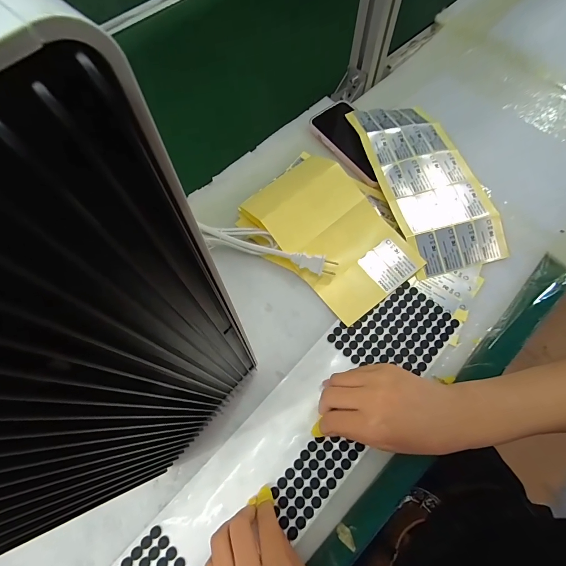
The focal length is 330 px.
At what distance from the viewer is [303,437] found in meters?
0.334

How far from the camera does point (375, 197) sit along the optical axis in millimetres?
444

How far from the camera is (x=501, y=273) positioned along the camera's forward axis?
1.313ft

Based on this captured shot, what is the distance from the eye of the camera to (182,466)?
1.071ft

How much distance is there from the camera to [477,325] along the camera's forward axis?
37.5cm

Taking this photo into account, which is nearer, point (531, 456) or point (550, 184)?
point (550, 184)

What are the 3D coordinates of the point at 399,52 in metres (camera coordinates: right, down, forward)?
(0.203, -0.401, 0.569)

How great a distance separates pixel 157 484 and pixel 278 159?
1.396 feet

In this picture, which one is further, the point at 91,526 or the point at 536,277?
the point at 536,277

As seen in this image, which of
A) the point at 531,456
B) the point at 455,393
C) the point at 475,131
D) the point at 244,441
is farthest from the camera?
the point at 531,456

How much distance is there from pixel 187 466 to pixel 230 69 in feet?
2.238

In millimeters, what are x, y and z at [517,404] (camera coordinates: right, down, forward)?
(213, 110, 297)

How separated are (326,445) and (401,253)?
0.770 ft

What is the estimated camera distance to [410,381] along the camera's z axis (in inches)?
11.47

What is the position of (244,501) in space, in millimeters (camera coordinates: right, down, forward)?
(-37, 209, 313)

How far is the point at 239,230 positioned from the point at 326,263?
112 mm

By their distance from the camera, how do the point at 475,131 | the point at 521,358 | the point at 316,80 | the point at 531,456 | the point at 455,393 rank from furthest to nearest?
the point at 521,358, the point at 531,456, the point at 316,80, the point at 475,131, the point at 455,393

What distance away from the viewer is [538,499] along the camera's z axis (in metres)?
0.929

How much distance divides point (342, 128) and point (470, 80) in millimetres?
251

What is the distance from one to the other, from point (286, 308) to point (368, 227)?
0.143 m

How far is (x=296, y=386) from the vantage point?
1.151 feet

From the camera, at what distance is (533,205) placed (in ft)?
1.461

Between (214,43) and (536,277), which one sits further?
(214,43)
